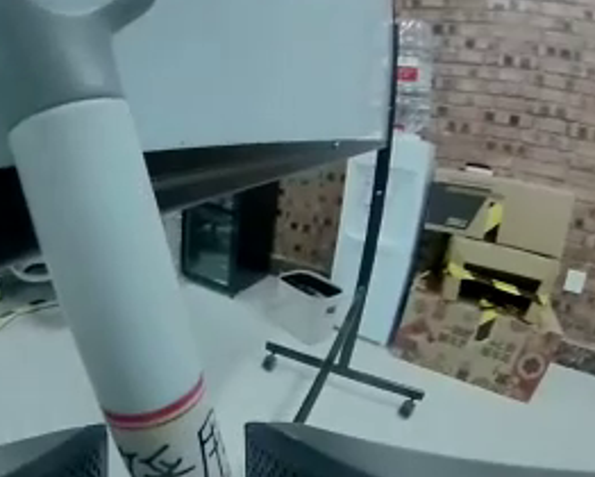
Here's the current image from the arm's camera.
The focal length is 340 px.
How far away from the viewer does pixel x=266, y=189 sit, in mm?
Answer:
Around 1840mm
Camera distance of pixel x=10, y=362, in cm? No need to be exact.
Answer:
Around 93cm
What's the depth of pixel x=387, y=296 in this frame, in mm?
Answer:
Around 1452mm
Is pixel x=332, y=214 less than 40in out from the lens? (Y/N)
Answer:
N
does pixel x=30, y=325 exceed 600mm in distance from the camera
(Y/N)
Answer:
Y
